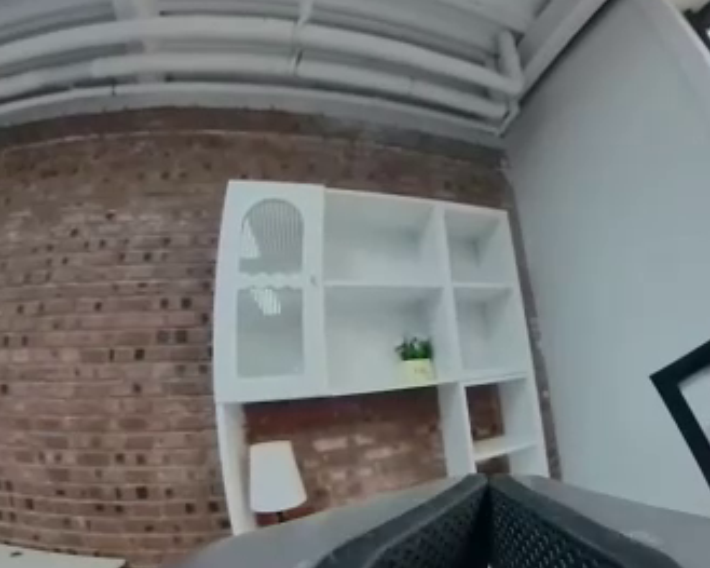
Can you tell how far the point at (x=557, y=141) is from the camera?
Answer: It's about 1.30 m away.
If you stretched a string from the point at (x=206, y=497) straight to the point at (x=562, y=409), how long would it be?
Answer: Close to 1.51 m.
does the camera sit more than 0.53 m from the point at (x=400, y=337)
True or false?
Answer: true
What's the range from the camera to the point at (x=206, y=497)?
Answer: 1.07 m.
